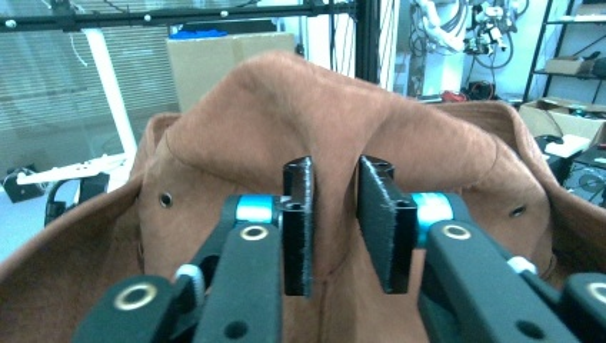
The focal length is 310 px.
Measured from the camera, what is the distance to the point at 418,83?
2.896 meters

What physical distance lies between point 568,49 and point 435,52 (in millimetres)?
1065

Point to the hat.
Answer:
(285,120)

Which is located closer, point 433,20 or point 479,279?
point 479,279

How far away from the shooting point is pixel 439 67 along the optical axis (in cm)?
271.5

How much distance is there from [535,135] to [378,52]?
1627 millimetres

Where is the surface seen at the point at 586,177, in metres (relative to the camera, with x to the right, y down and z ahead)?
(1.222, 0.031, 1.329)

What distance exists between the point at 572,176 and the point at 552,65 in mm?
1580

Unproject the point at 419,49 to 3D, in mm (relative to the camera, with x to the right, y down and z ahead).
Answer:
(1040, -1088, 2770)

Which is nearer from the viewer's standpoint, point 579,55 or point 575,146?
point 575,146

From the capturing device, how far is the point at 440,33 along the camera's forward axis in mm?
2436

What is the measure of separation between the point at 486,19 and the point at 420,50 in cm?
54.0

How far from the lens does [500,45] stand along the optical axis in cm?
250.5

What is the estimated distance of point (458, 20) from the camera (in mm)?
2519

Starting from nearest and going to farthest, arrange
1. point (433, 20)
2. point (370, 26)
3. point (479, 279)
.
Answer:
point (479, 279) < point (370, 26) < point (433, 20)

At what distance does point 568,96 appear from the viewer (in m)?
2.560

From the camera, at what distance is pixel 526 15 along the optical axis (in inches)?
103.88

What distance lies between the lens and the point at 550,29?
8.334 ft
